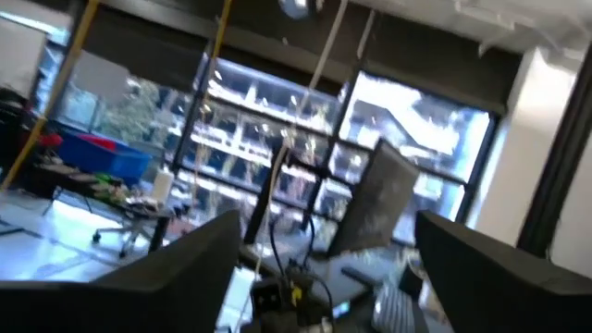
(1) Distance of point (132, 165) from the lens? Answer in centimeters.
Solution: 238.7 cm
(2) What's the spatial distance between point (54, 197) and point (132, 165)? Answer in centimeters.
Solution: 165.3 cm
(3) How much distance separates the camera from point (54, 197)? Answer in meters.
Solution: 3.259 m
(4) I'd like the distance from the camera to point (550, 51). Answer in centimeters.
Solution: 273.3 cm
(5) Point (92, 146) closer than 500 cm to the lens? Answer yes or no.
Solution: yes
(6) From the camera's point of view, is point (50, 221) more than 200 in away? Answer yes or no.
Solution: no
